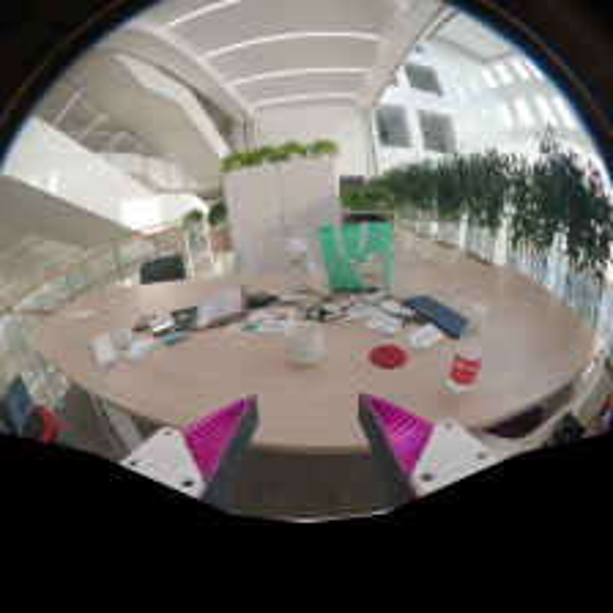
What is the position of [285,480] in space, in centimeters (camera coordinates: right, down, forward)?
(-11.7, 93.3, 101.5)

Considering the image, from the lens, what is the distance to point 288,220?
2897mm

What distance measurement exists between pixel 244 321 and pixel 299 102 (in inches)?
296.82

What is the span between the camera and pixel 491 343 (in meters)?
0.50

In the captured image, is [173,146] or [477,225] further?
[173,146]

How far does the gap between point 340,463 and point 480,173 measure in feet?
10.11

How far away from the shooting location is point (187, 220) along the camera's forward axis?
3.01 m

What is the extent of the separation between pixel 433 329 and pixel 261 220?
276.8cm

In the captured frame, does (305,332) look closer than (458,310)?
Yes

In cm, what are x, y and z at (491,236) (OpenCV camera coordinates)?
(217.5, -81.3, 211.1)

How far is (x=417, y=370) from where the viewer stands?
18.30 inches

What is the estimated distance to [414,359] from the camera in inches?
19.76

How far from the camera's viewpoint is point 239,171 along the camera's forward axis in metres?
2.65

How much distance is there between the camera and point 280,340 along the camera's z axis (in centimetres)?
63.3

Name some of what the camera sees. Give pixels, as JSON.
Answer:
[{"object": "table", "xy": [247, 389]}]

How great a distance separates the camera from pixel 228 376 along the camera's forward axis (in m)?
0.51

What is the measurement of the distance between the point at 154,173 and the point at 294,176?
3304 millimetres

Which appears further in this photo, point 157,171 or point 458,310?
point 157,171
